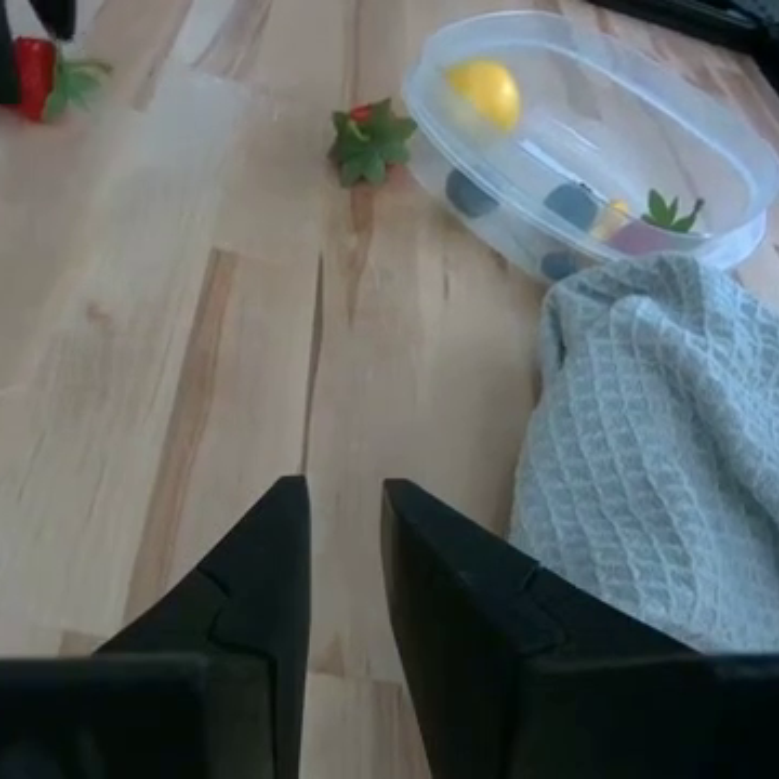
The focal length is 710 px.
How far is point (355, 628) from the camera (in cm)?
19.8
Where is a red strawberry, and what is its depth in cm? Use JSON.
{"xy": [35, 53], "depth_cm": 27.8}
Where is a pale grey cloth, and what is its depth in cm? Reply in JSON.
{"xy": [734, 494], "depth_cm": 19.1}
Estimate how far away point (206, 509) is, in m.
0.208
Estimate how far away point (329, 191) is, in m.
0.318
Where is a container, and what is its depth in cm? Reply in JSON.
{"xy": [617, 133], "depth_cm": 40.1}
